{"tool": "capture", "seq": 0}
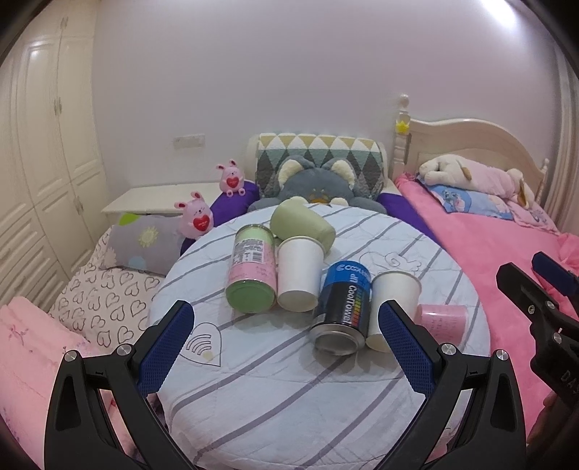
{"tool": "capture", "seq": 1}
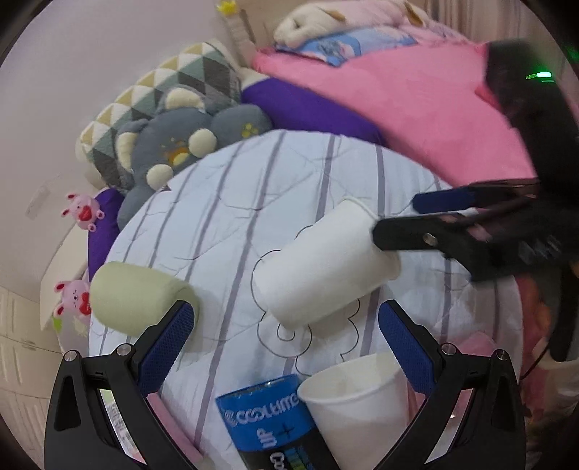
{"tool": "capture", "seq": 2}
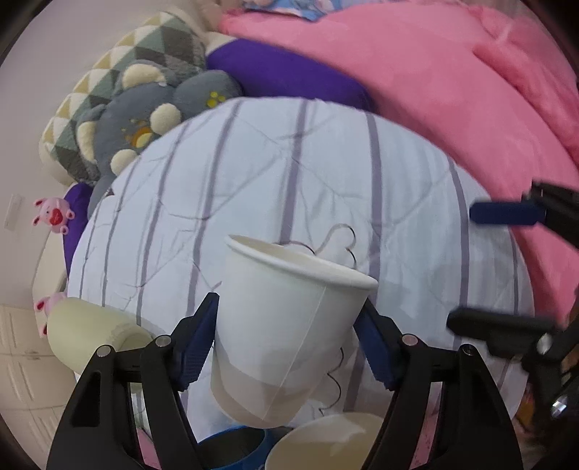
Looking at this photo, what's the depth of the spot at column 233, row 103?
196 millimeters.
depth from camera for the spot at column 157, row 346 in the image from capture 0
69 millimeters.
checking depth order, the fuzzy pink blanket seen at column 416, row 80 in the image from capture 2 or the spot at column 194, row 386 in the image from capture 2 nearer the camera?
The spot at column 194, row 386 in the image from capture 2.
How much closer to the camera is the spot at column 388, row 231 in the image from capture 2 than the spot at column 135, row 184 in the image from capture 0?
1257 millimeters.
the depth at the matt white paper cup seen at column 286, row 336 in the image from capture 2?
77 millimeters.
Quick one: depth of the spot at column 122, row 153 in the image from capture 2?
470 millimeters.
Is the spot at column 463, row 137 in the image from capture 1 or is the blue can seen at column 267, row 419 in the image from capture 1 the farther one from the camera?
The spot at column 463, row 137 in the image from capture 1.
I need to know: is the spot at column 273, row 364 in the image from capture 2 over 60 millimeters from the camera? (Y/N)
Y.
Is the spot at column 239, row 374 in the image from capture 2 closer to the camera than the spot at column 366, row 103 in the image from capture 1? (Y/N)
Y.
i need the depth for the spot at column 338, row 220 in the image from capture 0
479 millimeters.
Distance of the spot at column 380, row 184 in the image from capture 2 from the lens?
137 millimeters.
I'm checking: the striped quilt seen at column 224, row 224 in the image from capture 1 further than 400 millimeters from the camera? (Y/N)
N.
